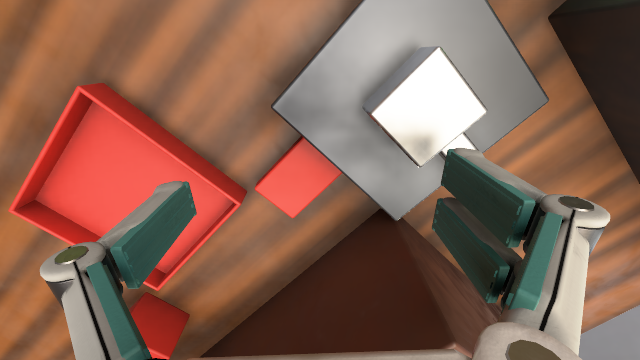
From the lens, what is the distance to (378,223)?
8.27 inches

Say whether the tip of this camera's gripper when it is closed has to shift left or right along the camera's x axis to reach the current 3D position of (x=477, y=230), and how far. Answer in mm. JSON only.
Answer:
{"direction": "right", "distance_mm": 65}

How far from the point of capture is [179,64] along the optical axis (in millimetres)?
173

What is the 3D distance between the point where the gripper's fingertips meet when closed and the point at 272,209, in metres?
0.10

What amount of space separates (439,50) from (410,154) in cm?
5.1

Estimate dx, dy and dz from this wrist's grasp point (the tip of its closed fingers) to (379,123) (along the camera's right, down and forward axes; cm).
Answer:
(3.2, -3.6, 0.5)

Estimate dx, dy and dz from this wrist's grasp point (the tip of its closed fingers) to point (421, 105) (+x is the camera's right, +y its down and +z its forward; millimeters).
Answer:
(52, -44, 1)

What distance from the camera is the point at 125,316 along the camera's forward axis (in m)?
0.06

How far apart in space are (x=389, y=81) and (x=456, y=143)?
50 mm

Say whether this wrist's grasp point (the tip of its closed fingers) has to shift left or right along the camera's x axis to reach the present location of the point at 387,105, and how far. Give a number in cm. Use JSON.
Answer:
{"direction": "right", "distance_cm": 3.5}

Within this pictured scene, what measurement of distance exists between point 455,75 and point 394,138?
0.04 meters

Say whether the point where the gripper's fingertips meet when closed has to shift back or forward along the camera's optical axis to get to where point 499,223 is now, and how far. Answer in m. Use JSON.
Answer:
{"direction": "back", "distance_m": 0.041}

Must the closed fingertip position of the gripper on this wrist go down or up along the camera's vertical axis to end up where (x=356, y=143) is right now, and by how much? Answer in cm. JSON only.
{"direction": "up", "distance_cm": 3.0}

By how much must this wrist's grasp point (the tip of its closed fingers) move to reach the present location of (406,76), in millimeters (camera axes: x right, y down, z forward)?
(43, -56, -4)

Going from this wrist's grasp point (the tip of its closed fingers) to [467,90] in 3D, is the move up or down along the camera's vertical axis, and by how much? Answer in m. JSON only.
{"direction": "up", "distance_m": 0.051}

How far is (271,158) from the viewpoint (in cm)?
20.2

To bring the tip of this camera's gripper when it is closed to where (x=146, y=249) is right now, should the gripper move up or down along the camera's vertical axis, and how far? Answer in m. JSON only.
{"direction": "down", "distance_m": 0.018}

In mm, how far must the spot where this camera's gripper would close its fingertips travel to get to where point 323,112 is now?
55

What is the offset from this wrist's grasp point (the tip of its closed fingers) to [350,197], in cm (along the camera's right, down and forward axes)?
(2.7, 0.8, 8.8)

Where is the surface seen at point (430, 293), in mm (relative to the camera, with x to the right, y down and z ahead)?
(58, 59, 138)
